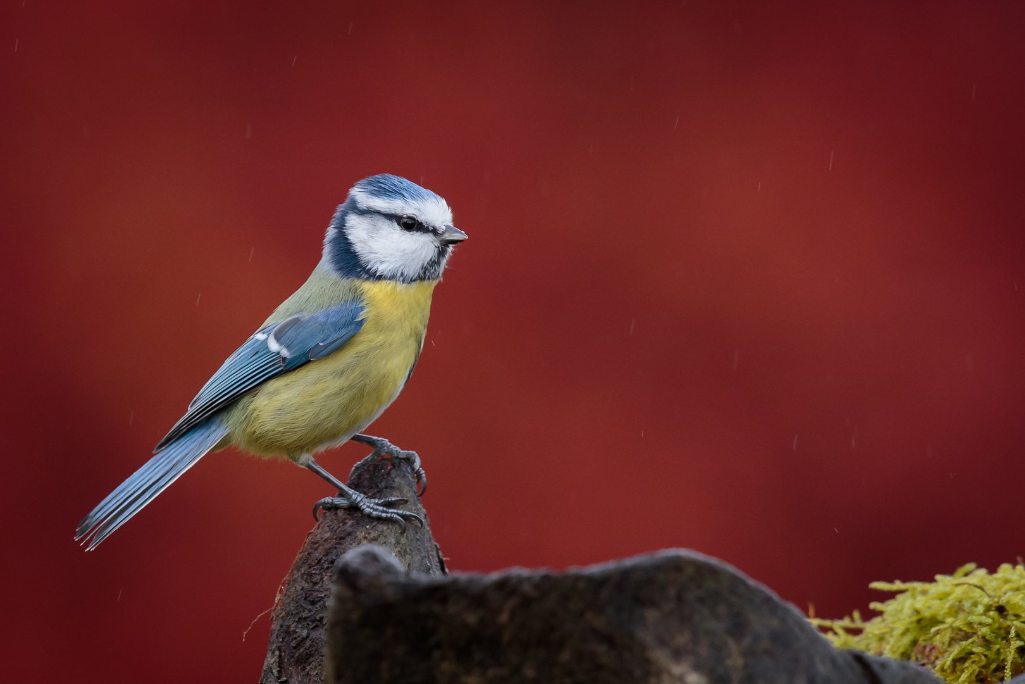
[request] What's the distance to the bird from the camera position? A rough figure will do.
[reply] Around 27 cm
[request] How far away does point [217, 397] sit from the point where this was shot? A rough figure will do.
[reply] Around 27 cm
[request] I want to know how far point [582, 577] is from the camera. A rough figure will do.
[reply] Around 15 cm
